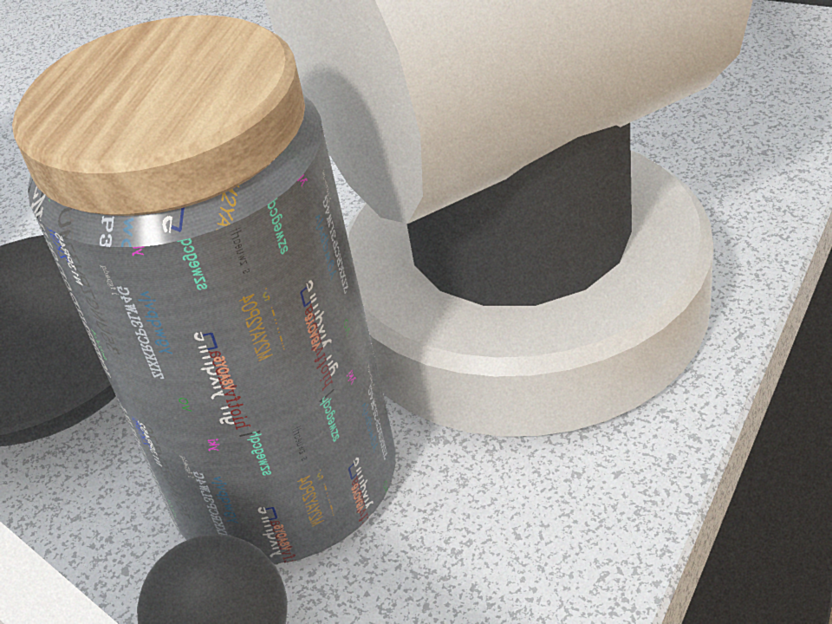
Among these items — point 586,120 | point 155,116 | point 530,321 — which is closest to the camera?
point 155,116

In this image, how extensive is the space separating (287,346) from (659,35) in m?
0.13

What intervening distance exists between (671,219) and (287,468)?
0.16 m

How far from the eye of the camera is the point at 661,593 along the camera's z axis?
12.43 inches

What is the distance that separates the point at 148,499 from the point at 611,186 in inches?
6.92

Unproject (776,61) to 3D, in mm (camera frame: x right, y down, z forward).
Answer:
(160, -111, 507)

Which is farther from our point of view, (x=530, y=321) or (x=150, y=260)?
(x=530, y=321)

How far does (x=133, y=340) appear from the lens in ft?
0.91

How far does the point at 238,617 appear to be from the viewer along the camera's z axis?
0.29 m

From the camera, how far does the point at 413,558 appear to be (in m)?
0.34

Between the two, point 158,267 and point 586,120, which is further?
point 586,120

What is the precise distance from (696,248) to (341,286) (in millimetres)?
132

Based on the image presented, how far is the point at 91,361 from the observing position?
0.41m

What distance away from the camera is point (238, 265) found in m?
0.26

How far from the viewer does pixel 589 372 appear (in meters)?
0.34

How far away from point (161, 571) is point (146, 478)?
0.263 feet

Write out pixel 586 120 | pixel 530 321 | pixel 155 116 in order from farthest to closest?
pixel 530 321 > pixel 586 120 > pixel 155 116

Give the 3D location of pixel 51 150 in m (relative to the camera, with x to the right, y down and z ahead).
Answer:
(-0.080, -0.035, 0.252)

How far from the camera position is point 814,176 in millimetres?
443

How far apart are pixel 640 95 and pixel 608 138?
2.0 centimetres

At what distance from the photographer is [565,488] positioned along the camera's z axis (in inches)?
13.67

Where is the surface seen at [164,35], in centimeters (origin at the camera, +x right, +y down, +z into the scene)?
(-6.3, -6.9, 28.5)
